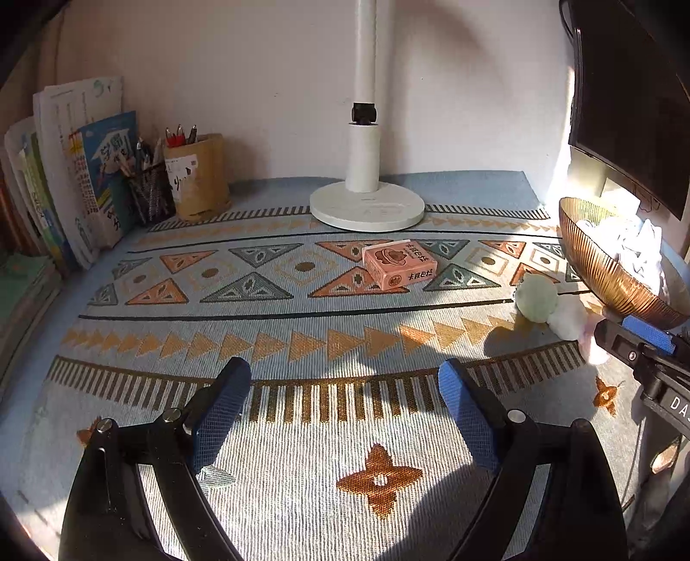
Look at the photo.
<question>What's the camera depth reading for point (x=358, y=232)?
Options: 9.3 cm | 30.4 cm | 16.8 cm</question>
<answer>30.4 cm</answer>
<question>Does the pink box @ (x=398, y=263) or point (x=510, y=231) sit farther from the camera?
Options: the pink box @ (x=398, y=263) | point (x=510, y=231)</question>
<answer>point (x=510, y=231)</answer>
<question>Give the 3D distance separating the pink box @ (x=398, y=263) and the lamp @ (x=366, y=207).
Options: 12.7 cm | 5.8 cm | 27.7 cm | 60.4 cm</question>
<answer>12.7 cm</answer>
<question>What is the depth value of the lamp @ (x=366, y=207)?
Options: 32.1 cm | 17.0 cm</question>
<answer>32.1 cm</answer>
<question>what is distance of point (x=206, y=274) to the camera
Options: 24.6 cm | 15.7 cm | 9.9 cm | 38.8 cm</question>
<answer>24.6 cm</answer>
<question>Which is the far one, point (x=273, y=282) or point (x=522, y=168)?
Options: point (x=273, y=282) | point (x=522, y=168)</question>
<answer>point (x=522, y=168)</answer>
